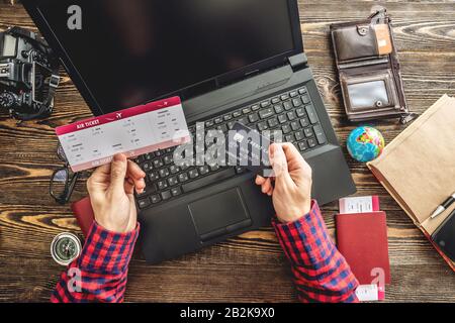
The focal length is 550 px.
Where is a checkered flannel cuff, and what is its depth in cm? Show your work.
Pixel: (107, 250)
Edge pixels: (78, 261), (137, 238)
Apparent size = sqrt((137 - 78)**2 + (261 - 238)**2) = 63 px
Real size ~ 10.5 cm
Depth = focal length * real size / apparent size = 550 * 10.5 / 63 = 91.7 cm
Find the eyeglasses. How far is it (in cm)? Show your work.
Pixel: (63, 180)
Edge pixels: (61, 145), (62, 203)
Apparent size = sqrt((62 - 61)**2 + (203 - 145)**2) = 58 px
Real size ~ 10.4 cm
Depth = focal length * real size / apparent size = 550 * 10.4 / 58 = 98.6 cm
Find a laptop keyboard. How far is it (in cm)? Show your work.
Pixel: (253, 117)
Edge pixels: (138, 196), (313, 107)
Apparent size = sqrt((313 - 138)**2 + (196 - 107)**2) = 196 px
Real size ~ 33.7 cm
Depth = focal length * real size / apparent size = 550 * 33.7 / 196 = 94.6 cm
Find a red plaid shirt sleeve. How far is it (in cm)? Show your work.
Pixel: (315, 260)
Edge pixels: (294, 222), (339, 301)
Apparent size = sqrt((339 - 294)**2 + (301 - 222)**2) = 91 px
Real size ~ 15.0 cm
Depth = focal length * real size / apparent size = 550 * 15.0 / 91 = 90.7 cm
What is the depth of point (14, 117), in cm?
101.0
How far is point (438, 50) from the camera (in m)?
1.021
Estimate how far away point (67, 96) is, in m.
1.027
